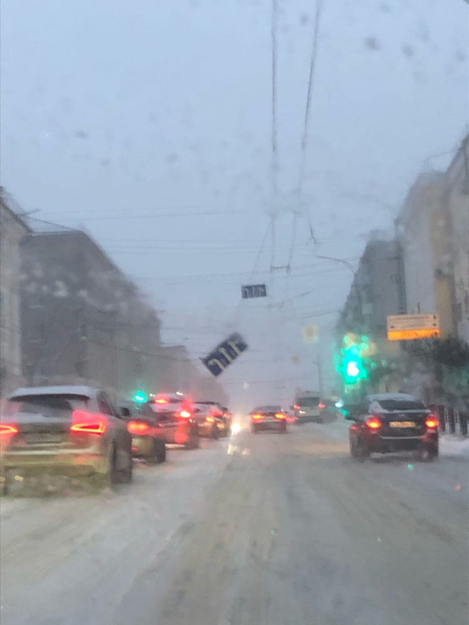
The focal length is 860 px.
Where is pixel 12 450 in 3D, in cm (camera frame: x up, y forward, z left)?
(-217, 1352, 350)

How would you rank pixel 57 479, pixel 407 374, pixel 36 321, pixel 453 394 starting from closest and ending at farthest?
pixel 57 479 → pixel 453 394 → pixel 407 374 → pixel 36 321

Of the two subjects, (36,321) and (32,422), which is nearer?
(32,422)

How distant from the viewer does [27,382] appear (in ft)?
178

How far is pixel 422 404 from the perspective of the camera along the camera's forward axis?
802 inches

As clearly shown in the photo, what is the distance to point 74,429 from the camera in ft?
44.4

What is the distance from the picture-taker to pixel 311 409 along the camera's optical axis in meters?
71.5

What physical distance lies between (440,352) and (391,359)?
77.1ft

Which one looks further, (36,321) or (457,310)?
(36,321)

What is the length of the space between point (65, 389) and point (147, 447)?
5548 mm

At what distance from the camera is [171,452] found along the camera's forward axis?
25.7 m

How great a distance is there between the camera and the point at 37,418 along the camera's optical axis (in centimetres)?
1373

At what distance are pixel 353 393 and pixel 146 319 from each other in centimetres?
1936

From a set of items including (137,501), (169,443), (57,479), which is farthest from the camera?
(169,443)

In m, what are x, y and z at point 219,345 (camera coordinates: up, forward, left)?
(-1.50, 38.53, 0.66)

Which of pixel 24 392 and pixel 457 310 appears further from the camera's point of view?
pixel 457 310

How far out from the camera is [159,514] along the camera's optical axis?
11273mm

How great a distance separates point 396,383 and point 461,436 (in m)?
31.7

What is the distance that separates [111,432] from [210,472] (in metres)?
4.01

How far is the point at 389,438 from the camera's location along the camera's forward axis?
770 inches

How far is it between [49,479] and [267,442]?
16.8 m

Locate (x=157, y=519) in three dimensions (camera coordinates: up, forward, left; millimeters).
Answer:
(-2614, 10859, 977)

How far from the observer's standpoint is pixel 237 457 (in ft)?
74.1
